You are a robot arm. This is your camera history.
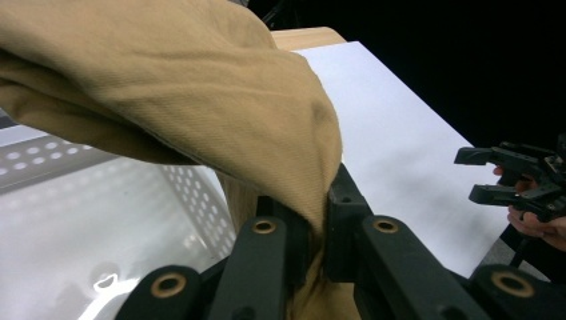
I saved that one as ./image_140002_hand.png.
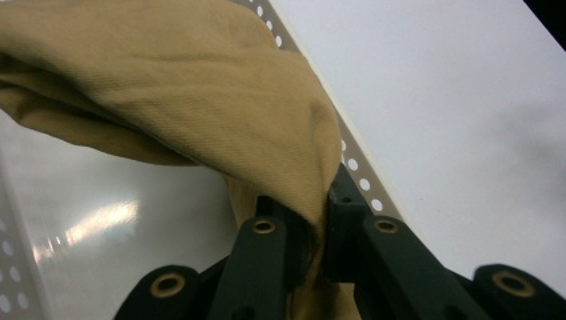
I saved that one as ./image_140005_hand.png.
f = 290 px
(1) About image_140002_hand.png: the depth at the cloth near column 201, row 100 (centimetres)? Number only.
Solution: 8
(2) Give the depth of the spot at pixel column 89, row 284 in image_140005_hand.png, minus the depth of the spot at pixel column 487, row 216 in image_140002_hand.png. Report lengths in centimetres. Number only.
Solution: -31
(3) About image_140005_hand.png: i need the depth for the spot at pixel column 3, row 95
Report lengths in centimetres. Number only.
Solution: 8
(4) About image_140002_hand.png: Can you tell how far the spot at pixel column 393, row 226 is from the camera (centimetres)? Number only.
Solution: 7
